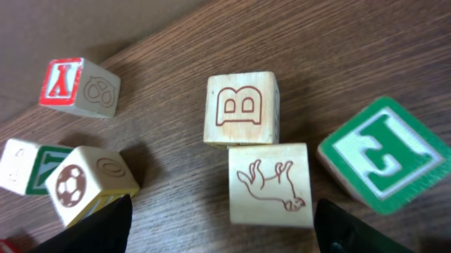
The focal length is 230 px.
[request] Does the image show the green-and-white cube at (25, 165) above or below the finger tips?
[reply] The green-and-white cube at (25, 165) appears above the finger tips in the image.
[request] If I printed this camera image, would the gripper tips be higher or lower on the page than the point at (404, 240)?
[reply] In the camera image, the gripper tips appear higher than the point at (404, 240).
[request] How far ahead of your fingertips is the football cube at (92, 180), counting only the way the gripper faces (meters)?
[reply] The football cube at (92, 180) is 0.019 m ahead.
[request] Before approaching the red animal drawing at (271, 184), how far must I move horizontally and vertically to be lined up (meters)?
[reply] About 0.018 m to the right and 0.016 m up.
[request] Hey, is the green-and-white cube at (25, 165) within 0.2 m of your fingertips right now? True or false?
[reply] true
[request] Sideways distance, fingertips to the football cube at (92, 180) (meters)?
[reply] It's 0.064 m to the left.
